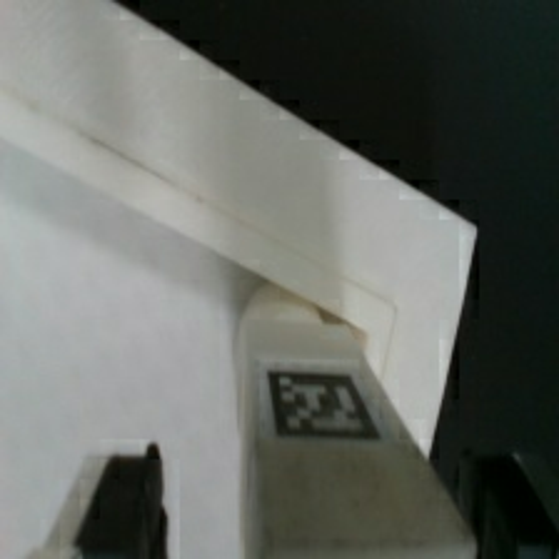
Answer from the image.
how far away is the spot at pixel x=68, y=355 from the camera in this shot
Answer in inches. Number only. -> 5.3
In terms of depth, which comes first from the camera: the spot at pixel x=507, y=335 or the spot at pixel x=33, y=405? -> spot at pixel x=33, y=405
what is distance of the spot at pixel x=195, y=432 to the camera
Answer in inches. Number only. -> 5.6
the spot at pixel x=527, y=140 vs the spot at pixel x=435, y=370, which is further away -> spot at pixel x=527, y=140
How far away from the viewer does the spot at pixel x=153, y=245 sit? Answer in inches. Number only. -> 5.3
